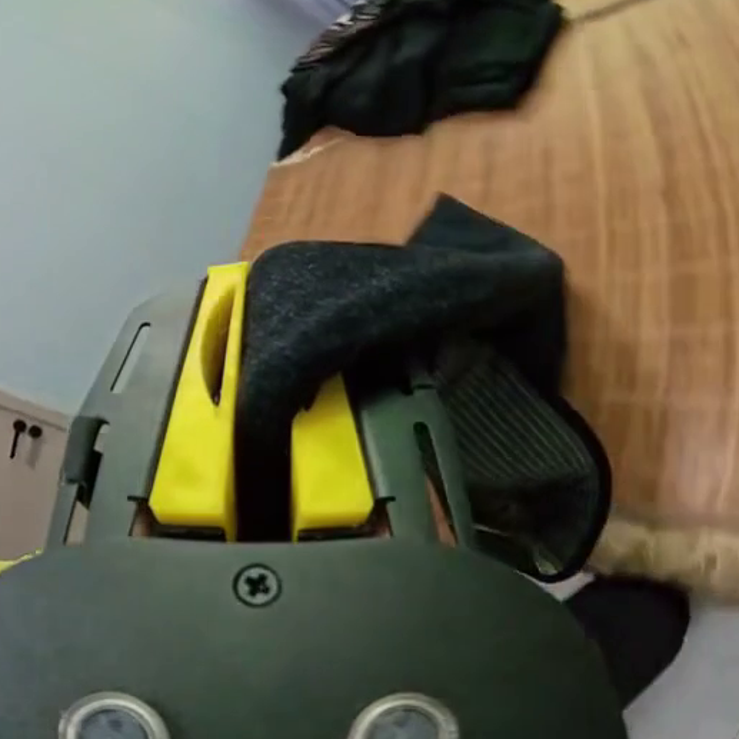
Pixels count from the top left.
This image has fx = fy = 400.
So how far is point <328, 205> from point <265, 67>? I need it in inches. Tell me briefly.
distance from point <328, 205> to point <265, 67> is roughly 63.9 inches

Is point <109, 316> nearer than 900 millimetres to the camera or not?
No

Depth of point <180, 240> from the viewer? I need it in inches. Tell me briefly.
From the lens, point <180, 240> is about 67.4 inches away.

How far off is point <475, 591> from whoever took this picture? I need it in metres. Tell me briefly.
Looking through the camera, point <475, 591> is about 0.056 metres away.

